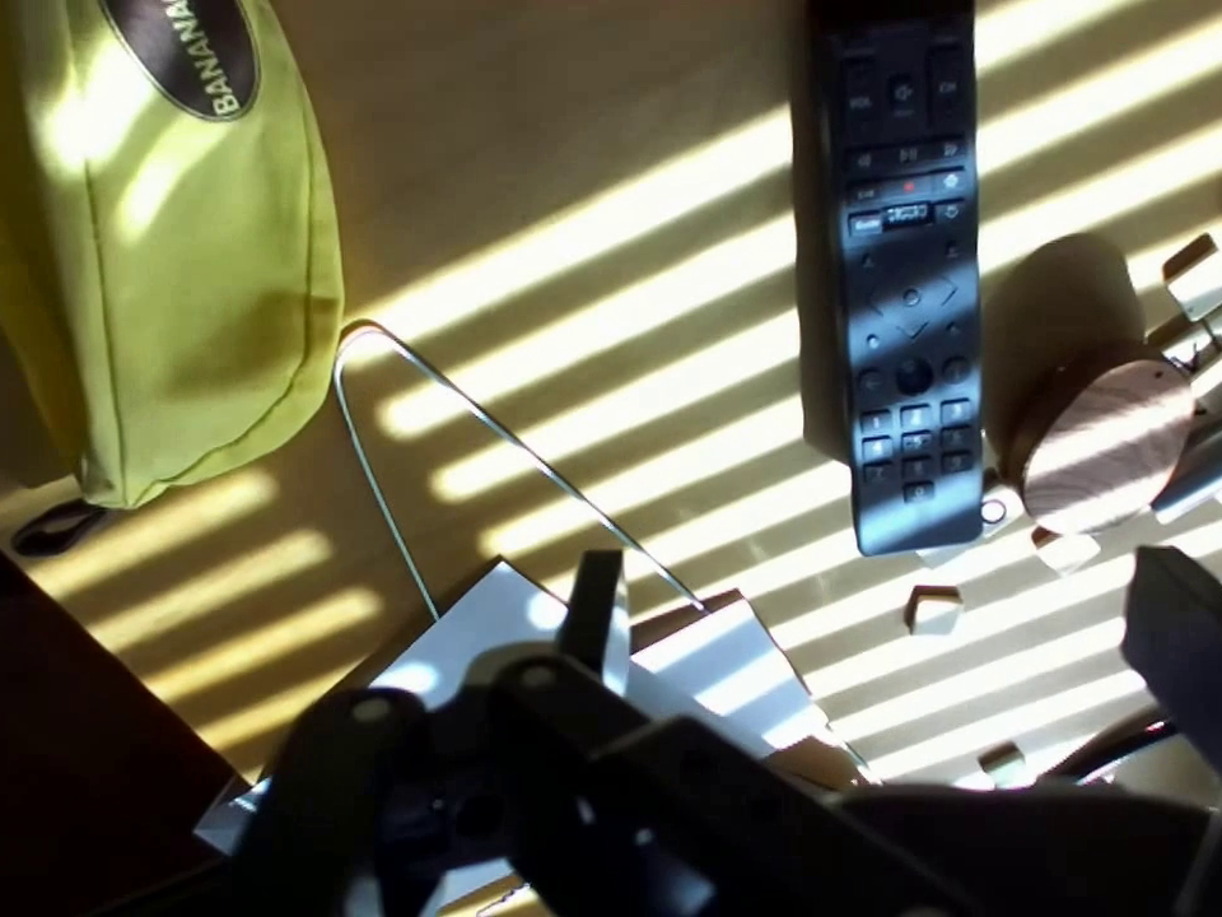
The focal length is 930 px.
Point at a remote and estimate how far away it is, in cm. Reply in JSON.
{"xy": [895, 78], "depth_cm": 26.2}
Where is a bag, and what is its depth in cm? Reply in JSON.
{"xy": [115, 116], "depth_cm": 23.4}
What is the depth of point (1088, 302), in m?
0.318
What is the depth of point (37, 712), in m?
1.346
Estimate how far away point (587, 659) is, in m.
0.125
